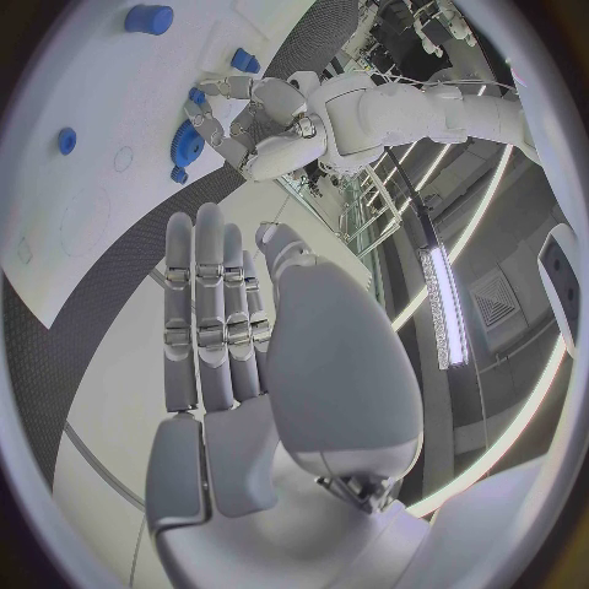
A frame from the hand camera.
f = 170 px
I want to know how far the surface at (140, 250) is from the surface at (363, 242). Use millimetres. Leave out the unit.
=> 2858
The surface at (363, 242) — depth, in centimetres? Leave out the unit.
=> 256.4
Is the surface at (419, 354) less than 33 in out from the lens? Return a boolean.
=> false
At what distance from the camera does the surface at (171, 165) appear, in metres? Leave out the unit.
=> 0.172
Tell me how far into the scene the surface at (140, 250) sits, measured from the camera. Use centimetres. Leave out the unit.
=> 21.2
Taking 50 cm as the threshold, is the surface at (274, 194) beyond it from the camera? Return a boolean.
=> true
